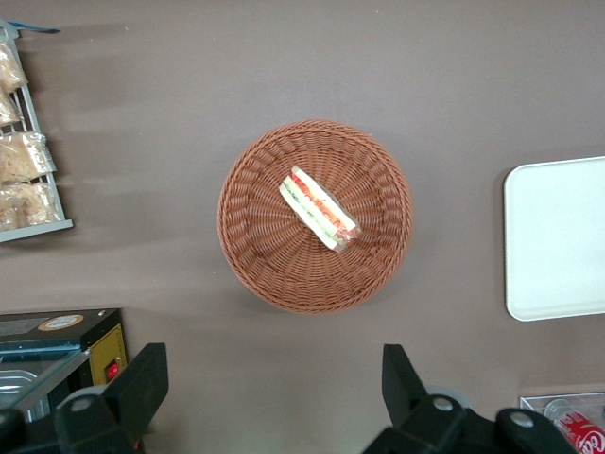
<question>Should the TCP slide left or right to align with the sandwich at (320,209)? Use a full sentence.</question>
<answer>To line up with the sandwich at (320,209), the gripper must shift right.</answer>
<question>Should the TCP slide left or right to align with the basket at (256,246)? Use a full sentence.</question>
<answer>To line up with the basket at (256,246), the gripper must shift left.</answer>
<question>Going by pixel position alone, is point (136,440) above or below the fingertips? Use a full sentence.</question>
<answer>Point (136,440) appears below the fingertips in the image.</answer>
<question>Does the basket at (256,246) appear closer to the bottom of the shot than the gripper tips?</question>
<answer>No.</answer>
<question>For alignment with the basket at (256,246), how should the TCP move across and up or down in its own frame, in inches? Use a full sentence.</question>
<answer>In the gripper's frame, pointing the fingers straight at the basket at (256,246) calls for a shift of 2.6 inches to the left and 1.8 inches down.</answer>
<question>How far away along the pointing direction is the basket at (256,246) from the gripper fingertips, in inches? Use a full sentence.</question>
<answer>Along where the gripper points, the separation between its tips and the basket at (256,246) is 17.3 inches.</answer>
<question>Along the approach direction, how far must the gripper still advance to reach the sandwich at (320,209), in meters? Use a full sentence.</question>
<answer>The fingertips would draw level with the sandwich at (320,209) after a forward move of 0.351 meters.</answer>
